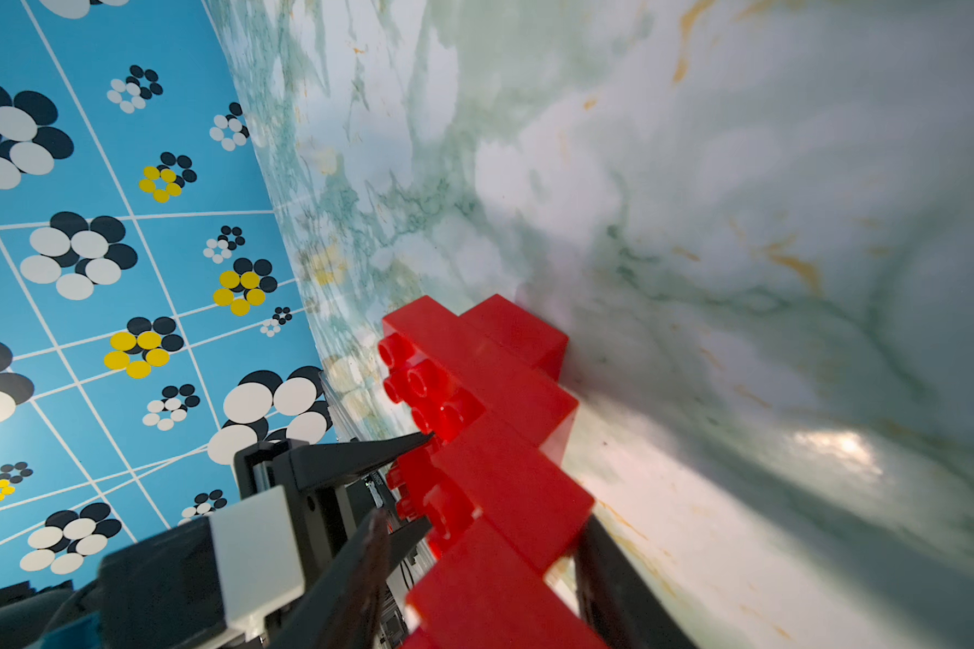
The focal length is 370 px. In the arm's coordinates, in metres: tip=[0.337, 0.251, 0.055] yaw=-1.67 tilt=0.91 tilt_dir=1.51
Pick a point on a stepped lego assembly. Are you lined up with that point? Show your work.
Stepped lego assembly: at (505, 398)
Spot straight below the gripper: (586, 442)
Offset right in the image ≈ -0.009 m
Offset up in the image ≈ 0.025 m
Image right, in the arm's axes = (cos(yaw), sin(yaw)) = (cos(-1.67), sin(-1.67)) = (-0.099, -0.995)
Image up, in the arm's axes = (-sin(yaw), cos(yaw)) = (0.995, -0.099)
Move = offset right × image right + offset up × image up = -0.009 × (-0.099, -0.995) + 0.025 × (0.995, -0.099) = (0.026, 0.006) m
Goal = tip + move = (0.337, 0.251) + (0.026, 0.006) = (0.363, 0.257) m
Distance to move = √(0.026² + 0.006²) = 0.027 m
Lined up (within 0.02 m)? 0.027 ≥ 0.02, so no
